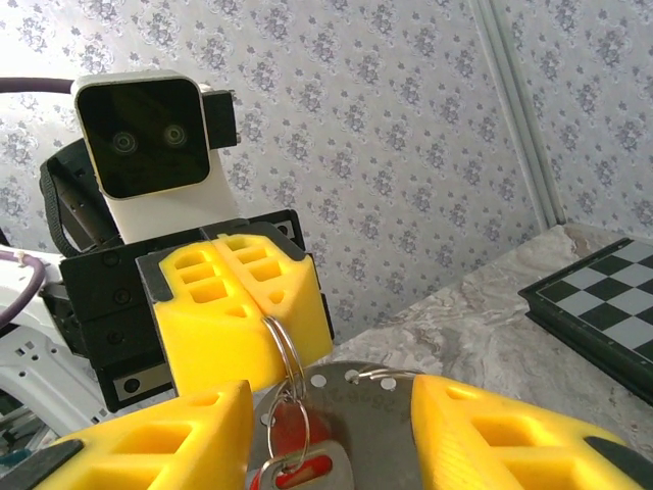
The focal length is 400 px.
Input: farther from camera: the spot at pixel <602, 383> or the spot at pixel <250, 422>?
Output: The spot at pixel <602, 383> is further.
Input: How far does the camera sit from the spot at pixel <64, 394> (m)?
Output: 0.407 m.
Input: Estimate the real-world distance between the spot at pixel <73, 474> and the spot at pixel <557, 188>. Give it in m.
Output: About 0.899 m apart.
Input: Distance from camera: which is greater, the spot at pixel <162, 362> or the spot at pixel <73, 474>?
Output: The spot at pixel <162, 362> is the farther one.
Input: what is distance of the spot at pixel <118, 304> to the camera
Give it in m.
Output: Estimated at 0.157 m.
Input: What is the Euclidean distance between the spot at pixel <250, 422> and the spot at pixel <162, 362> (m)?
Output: roughly 0.091 m
